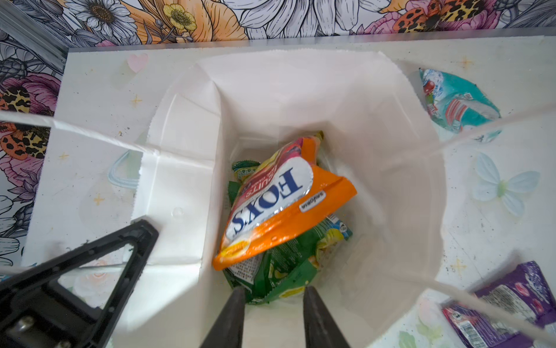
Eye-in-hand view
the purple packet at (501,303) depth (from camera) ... 30 centimetres
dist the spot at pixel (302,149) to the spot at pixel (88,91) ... 57 centimetres
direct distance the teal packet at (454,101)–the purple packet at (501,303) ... 30 centimetres
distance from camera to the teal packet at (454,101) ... 32 centimetres
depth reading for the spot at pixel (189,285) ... 15 centimetres
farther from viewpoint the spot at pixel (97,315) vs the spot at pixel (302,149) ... The spot at pixel (302,149)
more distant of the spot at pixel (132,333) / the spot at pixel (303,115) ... The spot at pixel (303,115)
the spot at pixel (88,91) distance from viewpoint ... 46 centimetres
